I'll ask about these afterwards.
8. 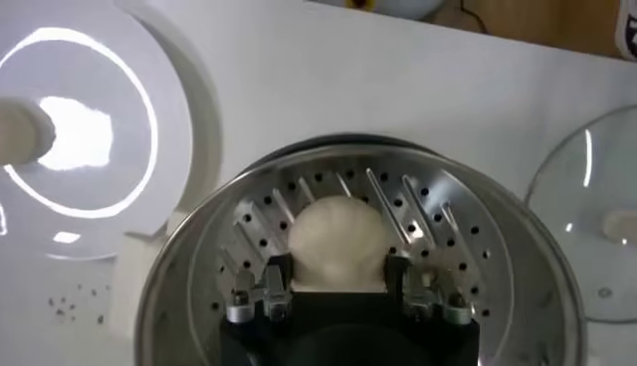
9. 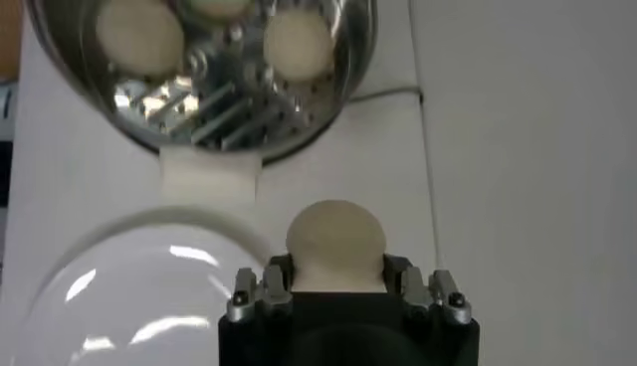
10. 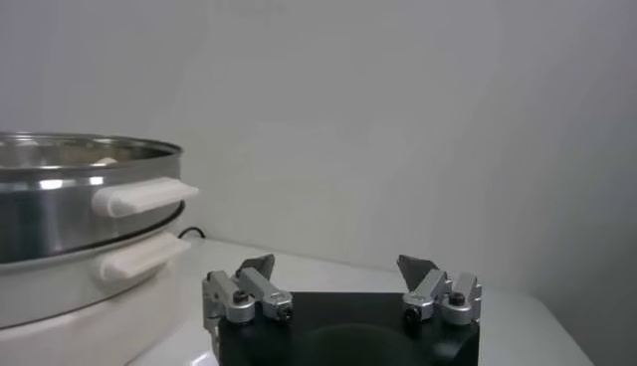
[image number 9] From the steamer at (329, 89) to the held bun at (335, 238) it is 201mm.
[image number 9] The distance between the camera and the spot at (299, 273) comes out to 218mm.
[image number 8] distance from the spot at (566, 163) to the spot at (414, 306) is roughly 376mm
